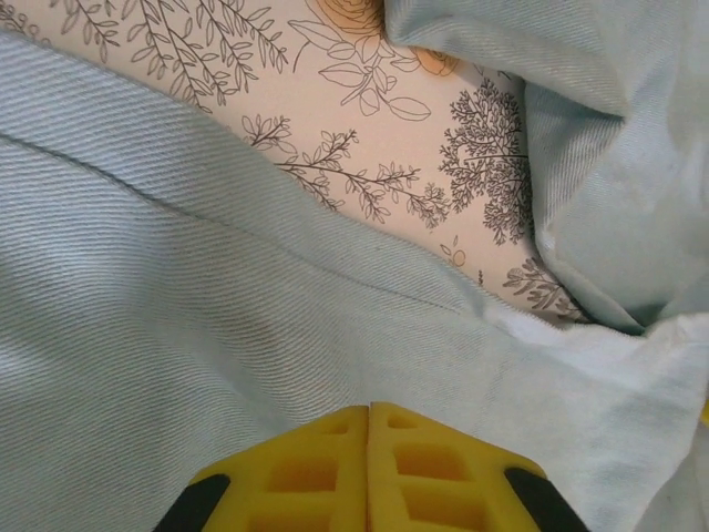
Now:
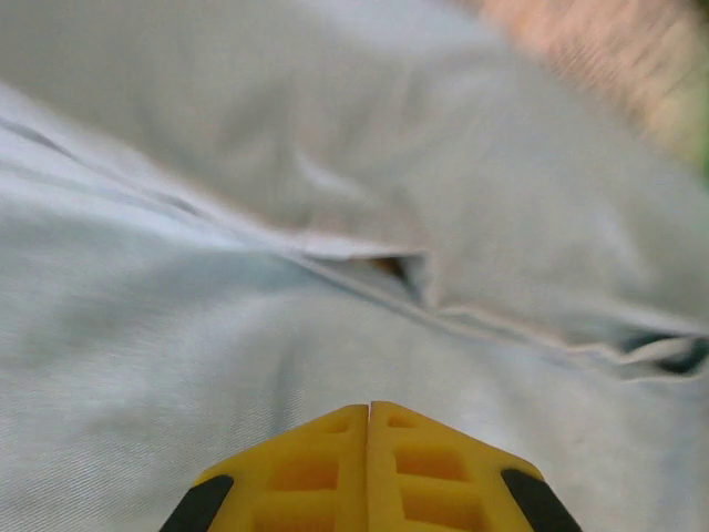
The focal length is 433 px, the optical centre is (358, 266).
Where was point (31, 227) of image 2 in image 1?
out of view
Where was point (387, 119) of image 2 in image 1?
out of view
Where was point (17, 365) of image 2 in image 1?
out of view
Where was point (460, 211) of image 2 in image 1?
out of view
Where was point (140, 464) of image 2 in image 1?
[23, 343]
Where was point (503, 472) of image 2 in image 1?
on the gripper
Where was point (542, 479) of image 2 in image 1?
on the gripper
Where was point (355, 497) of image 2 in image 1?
on the gripper
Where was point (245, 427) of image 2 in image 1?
[211, 289]
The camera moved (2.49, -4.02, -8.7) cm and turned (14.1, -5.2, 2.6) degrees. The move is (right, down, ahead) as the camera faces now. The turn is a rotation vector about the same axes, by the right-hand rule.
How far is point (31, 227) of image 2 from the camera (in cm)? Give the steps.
Match in image 1: out of view, so can't triangulate
Depth: about 18.6 cm
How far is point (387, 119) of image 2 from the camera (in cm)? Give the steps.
Match in image 1: out of view, so can't triangulate
Depth: about 27.7 cm
